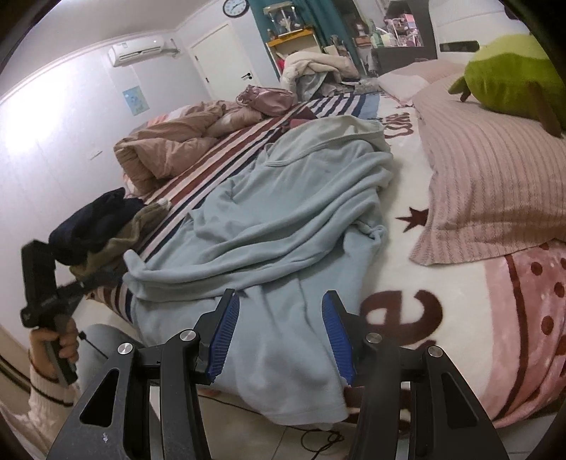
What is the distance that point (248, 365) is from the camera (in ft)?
0.58

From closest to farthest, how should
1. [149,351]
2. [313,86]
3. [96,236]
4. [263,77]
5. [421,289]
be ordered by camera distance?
[149,351], [421,289], [96,236], [313,86], [263,77]

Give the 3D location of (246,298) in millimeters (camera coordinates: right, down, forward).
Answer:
(-35, 64, 229)

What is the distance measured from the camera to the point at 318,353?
0.498 feet

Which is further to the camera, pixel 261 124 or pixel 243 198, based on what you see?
pixel 261 124

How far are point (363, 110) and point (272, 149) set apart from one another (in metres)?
0.49

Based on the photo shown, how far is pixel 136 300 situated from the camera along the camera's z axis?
0.30 m

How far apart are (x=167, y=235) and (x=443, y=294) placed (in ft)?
1.59

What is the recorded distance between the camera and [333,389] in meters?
0.13

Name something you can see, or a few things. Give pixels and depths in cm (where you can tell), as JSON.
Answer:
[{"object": "light-blue fleece garment", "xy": [283, 226], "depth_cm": 25.5}, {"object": "pink ribbed pillow", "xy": [495, 184]}, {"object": "cream printed blanket", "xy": [424, 318], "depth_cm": 13.9}]

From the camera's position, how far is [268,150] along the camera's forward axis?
0.46 m

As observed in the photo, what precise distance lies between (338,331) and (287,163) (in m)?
0.30

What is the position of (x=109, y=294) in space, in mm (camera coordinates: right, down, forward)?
(-407, 132, 393)

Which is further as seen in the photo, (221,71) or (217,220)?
(221,71)

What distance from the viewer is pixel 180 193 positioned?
2.050 ft

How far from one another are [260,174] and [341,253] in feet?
0.74

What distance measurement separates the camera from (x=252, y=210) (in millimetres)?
343

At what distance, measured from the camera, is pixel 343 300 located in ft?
0.57
